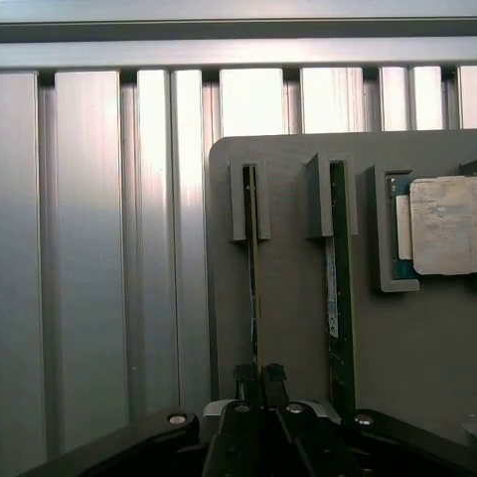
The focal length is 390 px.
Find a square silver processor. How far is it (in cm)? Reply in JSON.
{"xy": [457, 221], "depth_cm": 17.1}
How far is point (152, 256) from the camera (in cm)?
18.9
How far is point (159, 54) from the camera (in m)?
0.191
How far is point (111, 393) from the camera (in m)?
0.186
